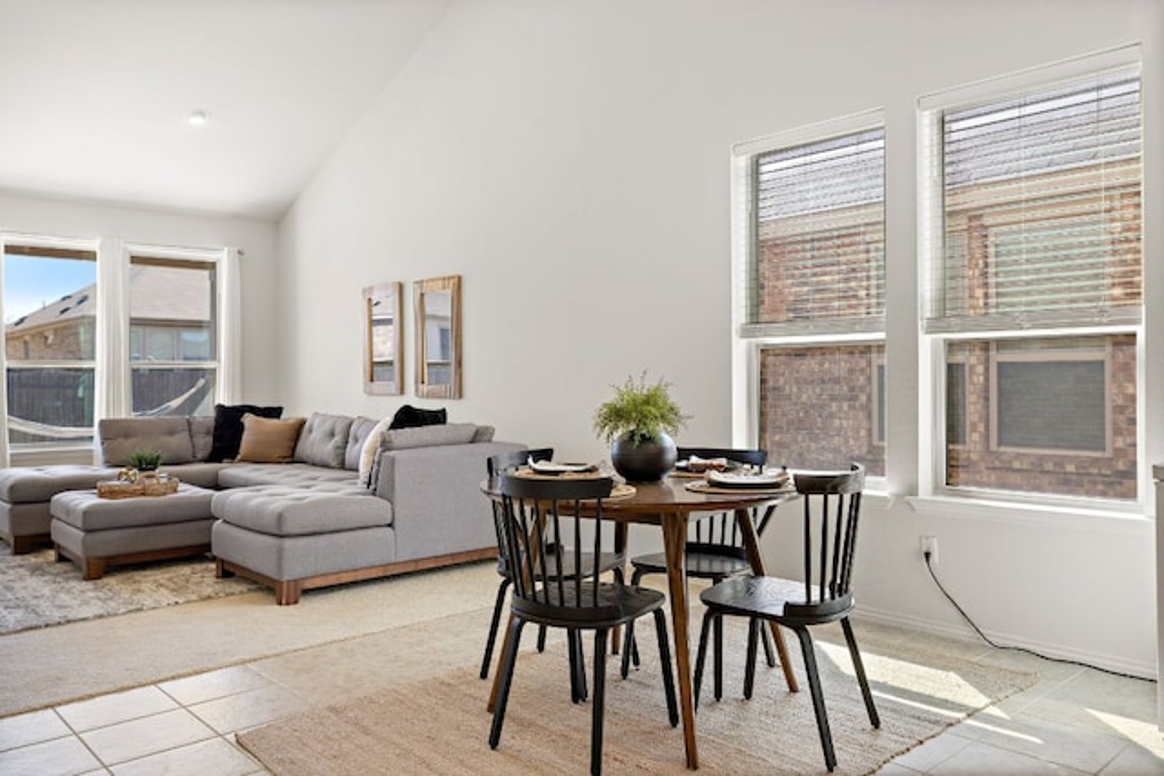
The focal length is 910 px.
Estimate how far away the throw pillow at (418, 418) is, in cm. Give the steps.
Edge pixels: (391, 418), (448, 414)
Physical size ≈ 34.1 cm
Size in pixels = √((448 - 391)² + (418 - 414)²) = 57 px
Depth = focal length · physical size / size in pixels = 910 · 34.1 / 57 = 544.4 cm
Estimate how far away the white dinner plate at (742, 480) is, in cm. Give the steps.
Edge pixels: (706, 481), (790, 480)
Physical size ≈ 27.1 cm
Size in pixels = √((790 - 706)² + (481 - 480)²) = 84 px
Depth = focal length · physical size / size in pixels = 910 · 27.1 / 84 = 293.6 cm
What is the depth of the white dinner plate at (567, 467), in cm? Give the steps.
Edge pixels: (527, 466), (599, 470)
Physical size ≈ 24.3 cm
Size in pixels = √((599 - 527)² + (470 - 466)²) = 72 px
Depth = focal length · physical size / size in pixels = 910 · 24.3 / 72 = 307.1 cm
